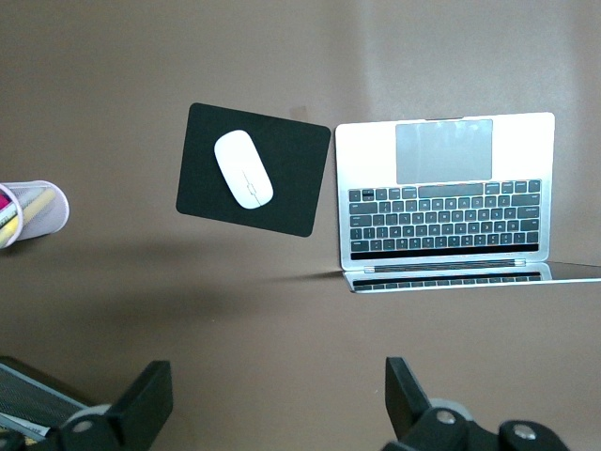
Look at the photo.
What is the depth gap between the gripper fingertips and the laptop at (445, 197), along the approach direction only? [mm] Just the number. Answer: 362
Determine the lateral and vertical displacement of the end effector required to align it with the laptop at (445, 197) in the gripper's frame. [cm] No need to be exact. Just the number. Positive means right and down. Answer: 21, -8
